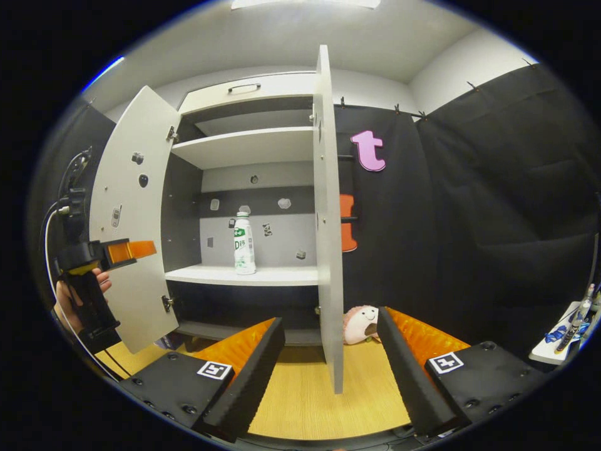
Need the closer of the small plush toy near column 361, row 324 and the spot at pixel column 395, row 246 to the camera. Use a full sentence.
Out of the small plush toy near column 361, row 324 and the spot at pixel column 395, row 246, closest to the camera is the small plush toy near column 361, row 324.

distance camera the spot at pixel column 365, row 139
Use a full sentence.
The spot at pixel column 365, row 139 lies at roughly 99.6cm from the camera.

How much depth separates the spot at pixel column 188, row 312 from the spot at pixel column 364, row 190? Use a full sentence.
The depth gap between the spot at pixel column 188, row 312 and the farther spot at pixel column 364, row 190 is 36.8cm.

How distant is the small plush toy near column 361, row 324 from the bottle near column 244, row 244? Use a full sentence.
In the real scene, the bottle near column 244, row 244 and the small plush toy near column 361, row 324 are separated by 57.1cm, point to point.

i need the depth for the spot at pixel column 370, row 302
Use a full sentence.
From the look of it, the spot at pixel column 370, row 302 is 95.8cm from the camera.

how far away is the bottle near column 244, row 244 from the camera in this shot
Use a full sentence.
The camera depth at the bottle near column 244, row 244 is 61.5cm.

